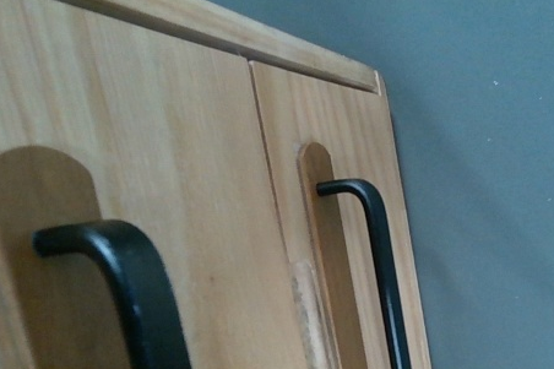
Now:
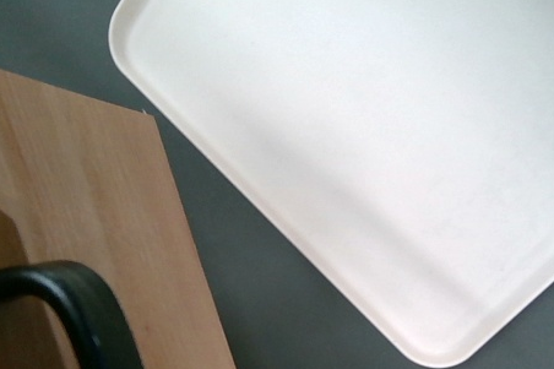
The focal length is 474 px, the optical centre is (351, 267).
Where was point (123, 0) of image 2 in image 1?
out of view
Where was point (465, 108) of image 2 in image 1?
out of view
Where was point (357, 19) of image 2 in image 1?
out of view
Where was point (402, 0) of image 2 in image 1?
out of view
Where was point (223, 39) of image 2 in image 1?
out of view
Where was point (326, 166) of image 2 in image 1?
out of view
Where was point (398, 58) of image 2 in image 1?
out of view
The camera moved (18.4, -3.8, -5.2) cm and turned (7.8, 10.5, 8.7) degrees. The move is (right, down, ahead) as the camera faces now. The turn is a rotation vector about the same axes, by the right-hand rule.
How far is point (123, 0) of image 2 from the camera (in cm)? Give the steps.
In image 1: out of view, so can't triangulate
Depth by eye: about 36.7 cm
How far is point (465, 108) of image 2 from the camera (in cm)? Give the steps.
In image 1: out of view, so can't triangulate
Depth by eye: about 32.3 cm
